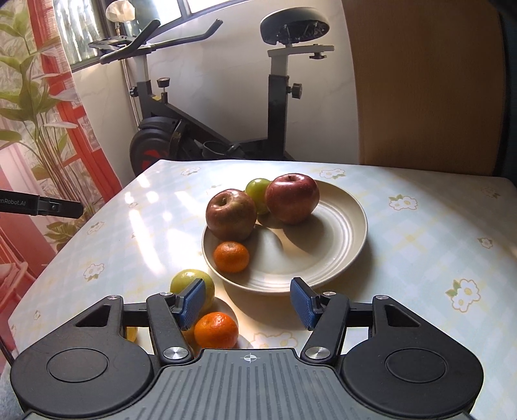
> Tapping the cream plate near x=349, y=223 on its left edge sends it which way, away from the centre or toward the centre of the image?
away from the centre
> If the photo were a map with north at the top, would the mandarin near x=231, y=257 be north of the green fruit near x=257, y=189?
no
